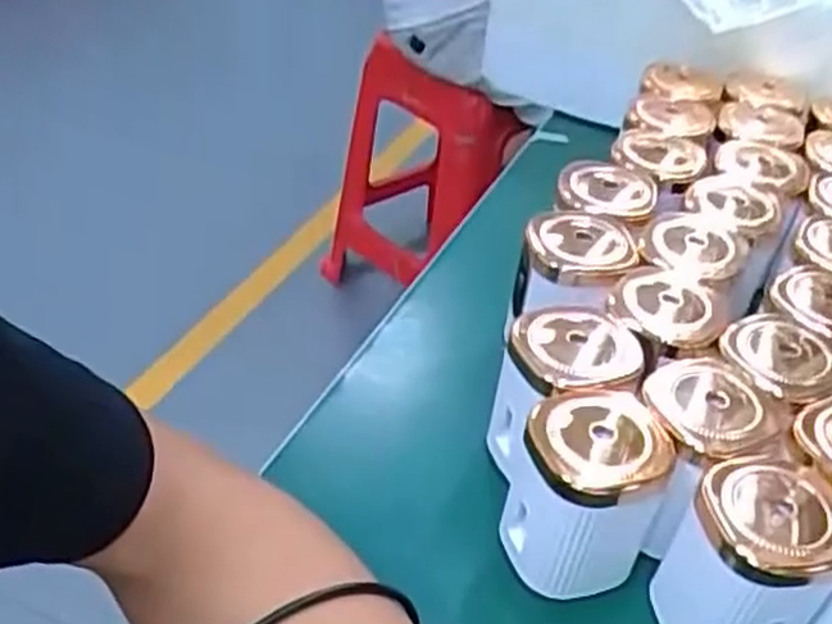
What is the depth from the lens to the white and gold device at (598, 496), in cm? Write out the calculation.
Edge pixels: (589, 392), (589, 597)
True size across the view ≈ 8.6 cm
Apparent size = 597 - 392 = 205 px
Focal length ≈ 900 px
Distance from the camera = focal length · true size / apparent size = 900 · 8.6 / 205 = 37.8 cm
